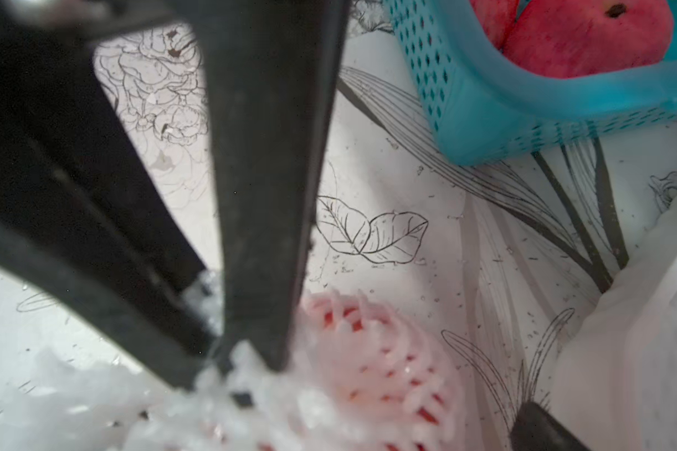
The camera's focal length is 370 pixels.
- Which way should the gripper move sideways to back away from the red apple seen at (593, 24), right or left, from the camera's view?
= left
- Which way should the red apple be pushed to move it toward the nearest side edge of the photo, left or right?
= right
